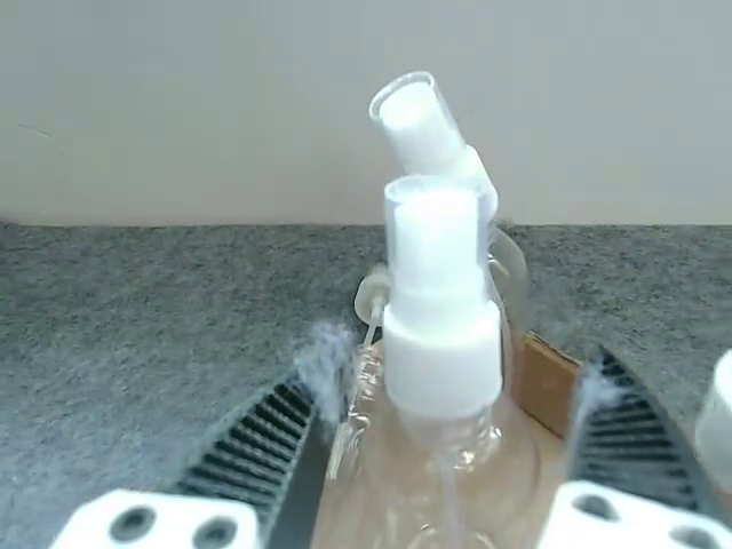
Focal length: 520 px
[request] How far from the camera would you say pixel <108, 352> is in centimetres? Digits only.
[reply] 28.4
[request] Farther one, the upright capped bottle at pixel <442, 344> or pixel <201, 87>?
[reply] pixel <201, 87>
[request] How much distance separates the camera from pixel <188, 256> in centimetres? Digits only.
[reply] 34.0
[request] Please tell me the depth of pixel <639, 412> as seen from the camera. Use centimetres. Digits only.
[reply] 9.0
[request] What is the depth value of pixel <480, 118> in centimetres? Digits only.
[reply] 28.0
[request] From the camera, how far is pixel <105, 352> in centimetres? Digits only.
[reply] 28.4
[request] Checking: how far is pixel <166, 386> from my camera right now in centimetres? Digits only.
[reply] 25.9
